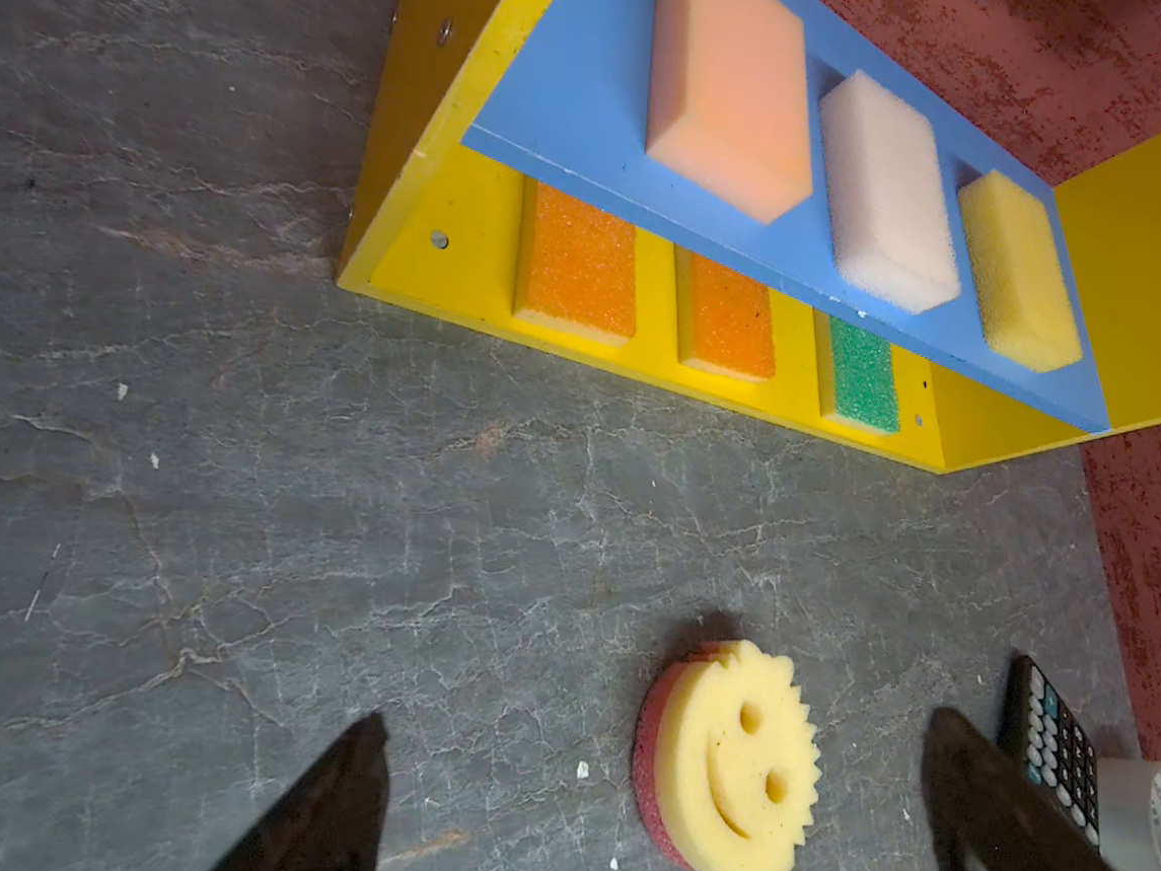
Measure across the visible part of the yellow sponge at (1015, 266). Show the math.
Actual span ≈ 12.2 cm
Opposite edges: (992, 172), (1041, 371)
Span in pixels = √((1041 - 992)² + (371 - 172)²) = 205 px
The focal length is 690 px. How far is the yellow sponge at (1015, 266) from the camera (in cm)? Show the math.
Distance from the camera = focal length · actual span / span in pixels = 690 · 12.2 / 205 = 41.1 cm
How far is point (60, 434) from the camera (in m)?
0.26
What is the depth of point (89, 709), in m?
0.24
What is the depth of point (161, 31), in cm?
32.6
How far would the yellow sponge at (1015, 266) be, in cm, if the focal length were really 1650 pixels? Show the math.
Distance from the camera = focal length · actual span / span in pixels = 1650 · 12.2 / 205 = 98.2 cm
